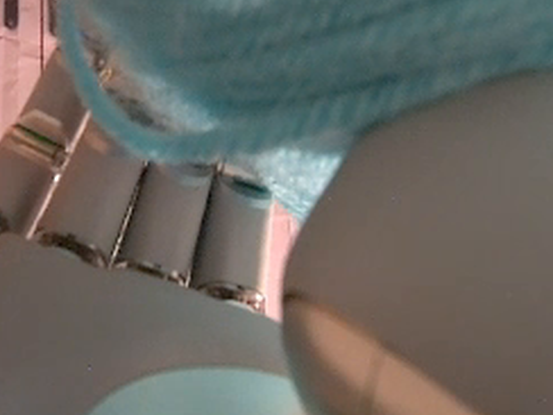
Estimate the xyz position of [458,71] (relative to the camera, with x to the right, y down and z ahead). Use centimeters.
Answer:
(2.1, -1.5, 6.1)

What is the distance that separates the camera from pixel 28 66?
0.488m

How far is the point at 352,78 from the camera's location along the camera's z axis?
0.211ft

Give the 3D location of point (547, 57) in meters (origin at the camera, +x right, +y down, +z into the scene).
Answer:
(0.030, -0.016, 0.060)

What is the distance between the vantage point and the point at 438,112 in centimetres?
6.1

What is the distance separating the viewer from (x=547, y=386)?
4.7 centimetres

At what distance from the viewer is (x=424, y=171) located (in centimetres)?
5.7

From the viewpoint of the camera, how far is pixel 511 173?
5.5cm

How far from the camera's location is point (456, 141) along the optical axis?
0.058 meters

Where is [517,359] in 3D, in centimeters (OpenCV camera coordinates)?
(2.0, 1.2, 4.8)

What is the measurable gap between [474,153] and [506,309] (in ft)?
0.051

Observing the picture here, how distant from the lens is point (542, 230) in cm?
5.2

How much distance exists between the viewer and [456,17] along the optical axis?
0.058m

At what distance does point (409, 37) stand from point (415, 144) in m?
0.012
